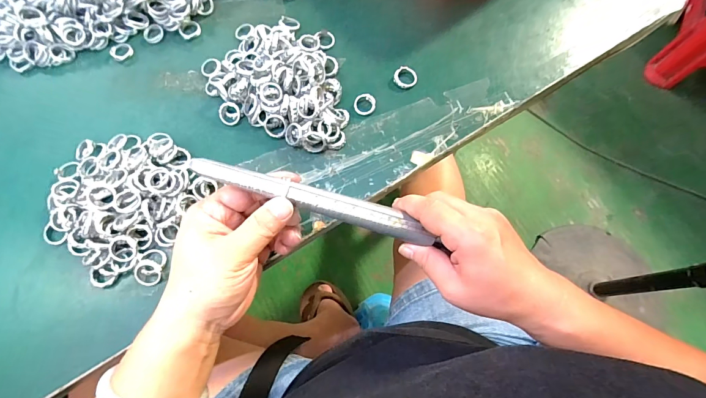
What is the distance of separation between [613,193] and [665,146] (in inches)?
11.34

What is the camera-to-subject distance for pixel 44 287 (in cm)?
28.6

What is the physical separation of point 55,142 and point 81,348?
0.20 m

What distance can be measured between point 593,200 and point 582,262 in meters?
0.21

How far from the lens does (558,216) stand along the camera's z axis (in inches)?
40.46

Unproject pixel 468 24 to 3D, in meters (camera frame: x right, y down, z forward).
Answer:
(0.123, -0.186, 0.362)

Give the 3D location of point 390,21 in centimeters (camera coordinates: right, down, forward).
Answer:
(4.1, -19.4, 37.2)

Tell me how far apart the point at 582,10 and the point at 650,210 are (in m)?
0.93

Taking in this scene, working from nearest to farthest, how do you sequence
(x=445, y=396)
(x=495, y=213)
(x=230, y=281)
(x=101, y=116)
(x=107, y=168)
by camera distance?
(x=445, y=396) → (x=230, y=281) → (x=495, y=213) → (x=107, y=168) → (x=101, y=116)

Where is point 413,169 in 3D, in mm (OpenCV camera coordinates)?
(56, -27, 312)

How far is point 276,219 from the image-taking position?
0.765 ft

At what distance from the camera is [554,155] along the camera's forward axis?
42.25 inches

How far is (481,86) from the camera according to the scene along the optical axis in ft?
1.11

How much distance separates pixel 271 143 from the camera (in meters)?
0.33

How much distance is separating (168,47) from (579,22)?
0.44 meters

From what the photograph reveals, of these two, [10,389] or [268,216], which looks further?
[10,389]

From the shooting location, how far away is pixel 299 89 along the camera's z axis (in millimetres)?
321

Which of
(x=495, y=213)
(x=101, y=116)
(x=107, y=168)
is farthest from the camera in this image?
(x=101, y=116)

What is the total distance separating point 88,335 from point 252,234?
0.18m

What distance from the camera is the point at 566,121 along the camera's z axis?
1096 mm

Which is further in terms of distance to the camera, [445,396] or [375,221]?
[375,221]

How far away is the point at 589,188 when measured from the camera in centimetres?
103.7

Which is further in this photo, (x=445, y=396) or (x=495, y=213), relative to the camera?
(x=495, y=213)
